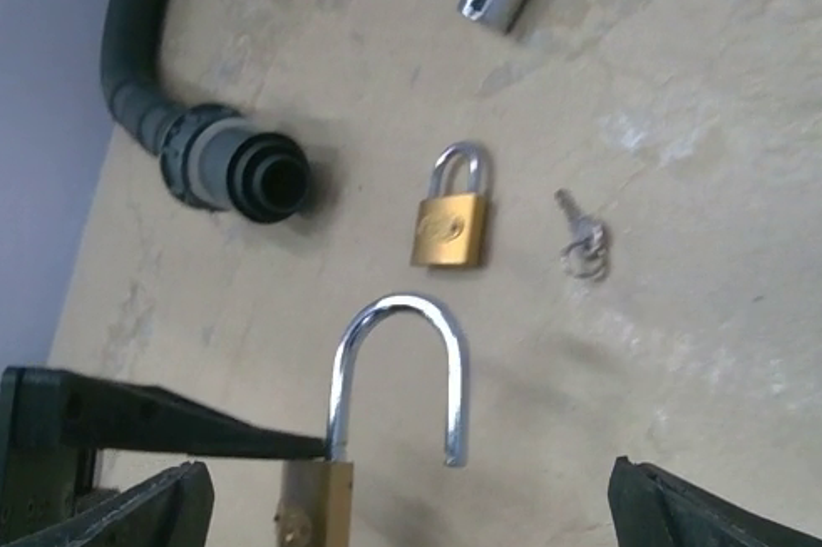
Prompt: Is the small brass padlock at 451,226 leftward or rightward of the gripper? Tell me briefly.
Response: The small brass padlock at 451,226? right.

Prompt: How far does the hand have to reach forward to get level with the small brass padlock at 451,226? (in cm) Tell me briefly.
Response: About 17.7 centimetres, forward only.

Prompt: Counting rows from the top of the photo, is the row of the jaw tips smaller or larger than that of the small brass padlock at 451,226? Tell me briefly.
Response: The row number is larger for the jaw tips.

